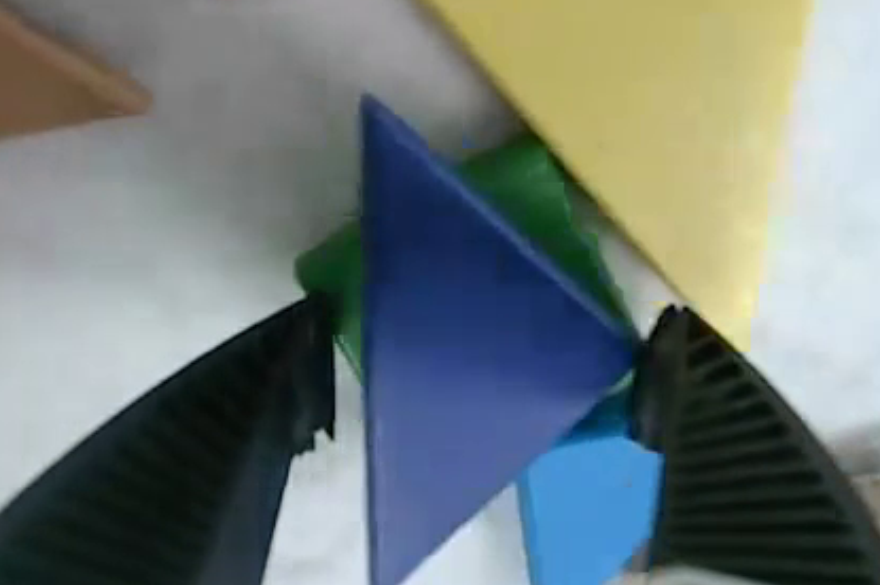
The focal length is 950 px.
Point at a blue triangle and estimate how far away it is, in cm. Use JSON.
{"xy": [490, 352], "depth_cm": 11.3}
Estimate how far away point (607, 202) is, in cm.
11.9
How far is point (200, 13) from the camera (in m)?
0.117
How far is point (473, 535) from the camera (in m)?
0.144
